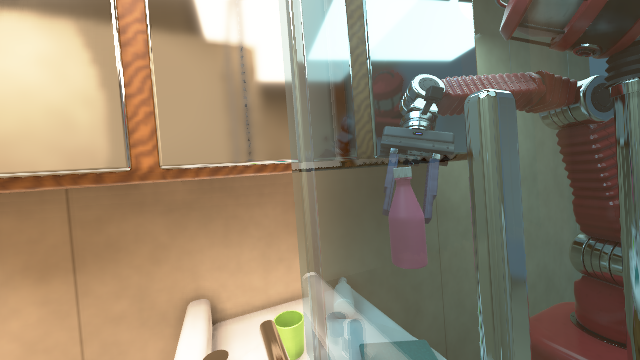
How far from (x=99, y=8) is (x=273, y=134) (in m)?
0.368

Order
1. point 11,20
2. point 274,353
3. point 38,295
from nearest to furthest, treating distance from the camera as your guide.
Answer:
point 274,353, point 11,20, point 38,295

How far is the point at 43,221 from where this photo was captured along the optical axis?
0.559 m

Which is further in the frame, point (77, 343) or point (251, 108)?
point (77, 343)

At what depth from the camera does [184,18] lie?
47.6cm

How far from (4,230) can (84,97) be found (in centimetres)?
40.8

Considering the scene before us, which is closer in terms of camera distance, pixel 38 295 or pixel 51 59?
pixel 51 59

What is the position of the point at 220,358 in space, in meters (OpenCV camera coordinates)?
(-0.172, 0.309, 0.415)

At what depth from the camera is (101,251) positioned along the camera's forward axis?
0.599 m

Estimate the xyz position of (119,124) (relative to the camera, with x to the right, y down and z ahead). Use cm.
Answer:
(-36.3, -10.0, 43.3)

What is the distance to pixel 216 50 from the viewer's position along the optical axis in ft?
1.635

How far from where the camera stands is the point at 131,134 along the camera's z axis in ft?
1.465

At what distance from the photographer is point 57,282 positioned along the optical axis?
0.567 metres

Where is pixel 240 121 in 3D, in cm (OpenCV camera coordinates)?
(-17.1, -12.6, 51.5)

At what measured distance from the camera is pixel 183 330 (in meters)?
0.548

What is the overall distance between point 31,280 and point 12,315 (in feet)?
0.259

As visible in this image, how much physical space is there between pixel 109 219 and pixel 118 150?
287mm

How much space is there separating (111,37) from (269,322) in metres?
0.585

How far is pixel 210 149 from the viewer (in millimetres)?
491

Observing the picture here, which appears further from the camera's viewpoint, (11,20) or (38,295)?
(38,295)

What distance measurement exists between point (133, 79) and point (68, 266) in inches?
19.16

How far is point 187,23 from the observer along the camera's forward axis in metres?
0.478

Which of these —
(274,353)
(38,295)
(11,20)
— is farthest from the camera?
(38,295)
